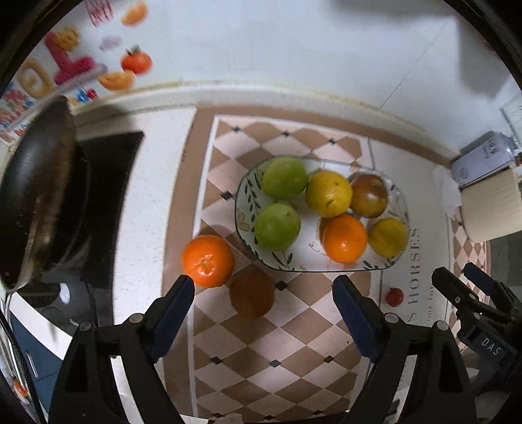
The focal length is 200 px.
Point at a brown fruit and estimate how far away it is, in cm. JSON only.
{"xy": [251, 294], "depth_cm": 20.5}
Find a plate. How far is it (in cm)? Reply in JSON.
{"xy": [248, 196], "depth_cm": 26.0}
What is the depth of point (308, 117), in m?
0.320
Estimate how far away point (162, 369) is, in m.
0.212
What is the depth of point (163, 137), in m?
0.290
